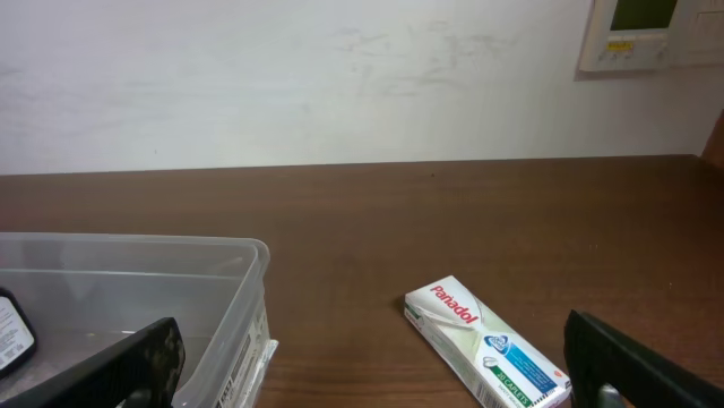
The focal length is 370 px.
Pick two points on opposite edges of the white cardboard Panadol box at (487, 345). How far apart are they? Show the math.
True size ≈ 5.2 cm
Opposite edges: (459, 378), (506, 324)
Size in pixels = √((506 − 459)² + (378 − 324)²) = 72 px
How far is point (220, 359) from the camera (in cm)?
18.4
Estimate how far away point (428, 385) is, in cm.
26.6
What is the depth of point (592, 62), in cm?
53.8
